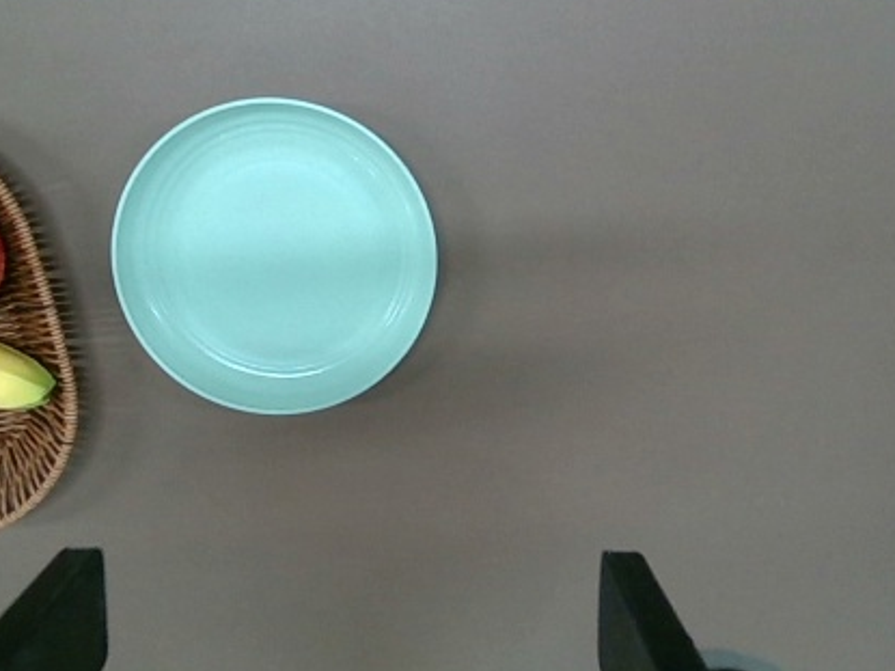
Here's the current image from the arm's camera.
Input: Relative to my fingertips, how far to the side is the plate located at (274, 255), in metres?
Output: 0.074 m left
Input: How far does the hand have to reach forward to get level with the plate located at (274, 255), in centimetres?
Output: approximately 36.9 cm
